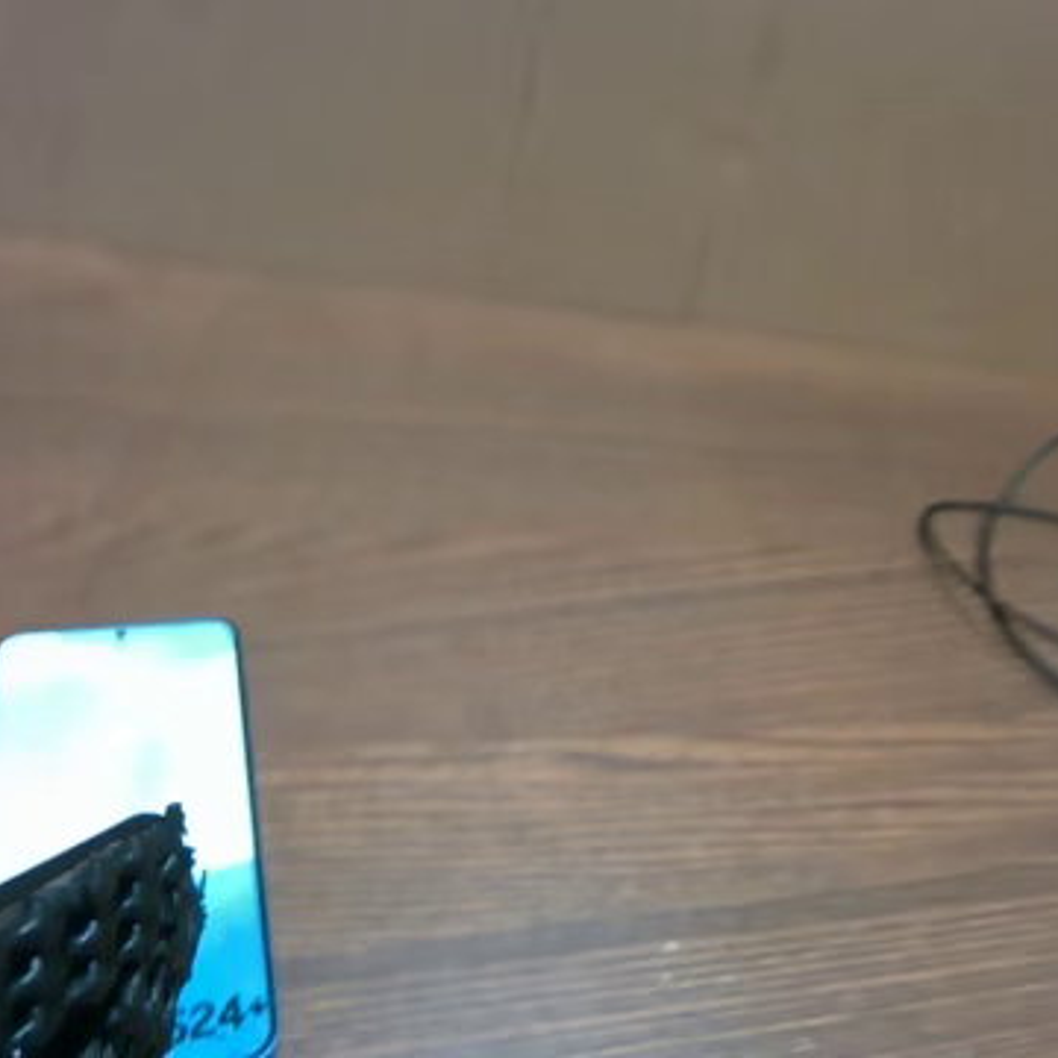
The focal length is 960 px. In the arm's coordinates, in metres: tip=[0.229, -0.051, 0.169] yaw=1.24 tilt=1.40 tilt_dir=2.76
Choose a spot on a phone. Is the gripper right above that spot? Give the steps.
Phone: pixel (116, 733)
Spot straight below the gripper: below the image
Gap right in the image ≈ -0.117 m
Gap up in the image ≈ 0.144 m
Image right, in the arm's axes = (cos(yaw), sin(yaw)) = (cos(1.24), sin(1.24)) = (0.325, 0.946)
Image up, in the arm's axes = (-sin(yaw), cos(yaw)) = (-0.946, 0.325)
Move = gap right × image right + gap up × image up = -0.117 × (0.325, 0.946) + 0.144 × (-0.946, 0.325) = (-0.174, -0.064) m
New position = tip + move = (0.229, -0.051) + (-0.174, -0.064) = (0.055, -0.115) m
Distance to move = √((-0.174)² + (-0.064)²) = 0.185 m
Lined up (within 0.02 m)? 0.185 ≥ 0.02, so no
